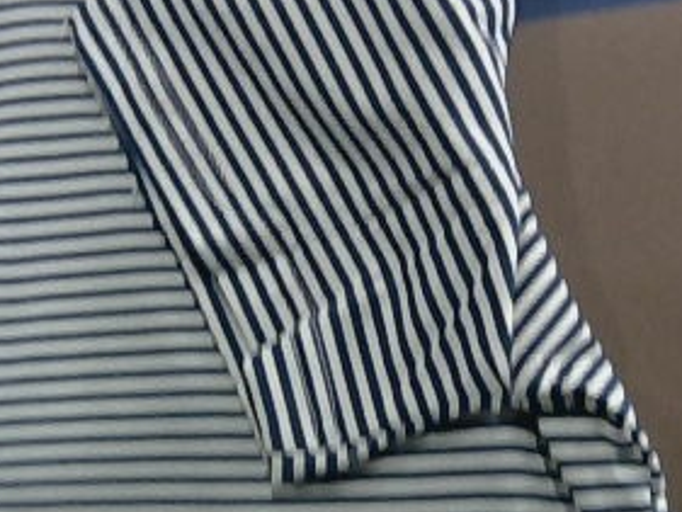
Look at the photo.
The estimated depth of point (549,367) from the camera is 12.0 in.
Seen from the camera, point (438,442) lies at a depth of 12.4 in.
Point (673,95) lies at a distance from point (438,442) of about 4.6 in.
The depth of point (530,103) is 12.8 in.
